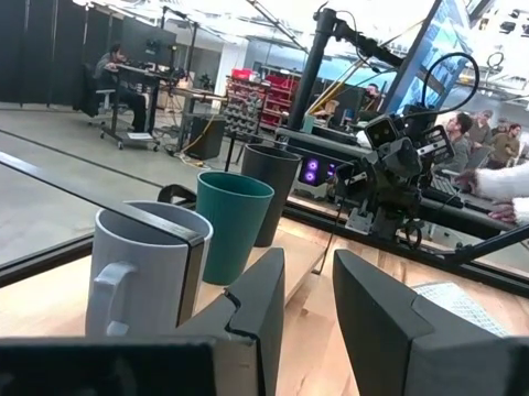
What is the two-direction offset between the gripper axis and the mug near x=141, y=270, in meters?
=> Left: 0.103m, down: 0.071m
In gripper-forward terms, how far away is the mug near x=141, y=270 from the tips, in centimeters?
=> 11.4cm
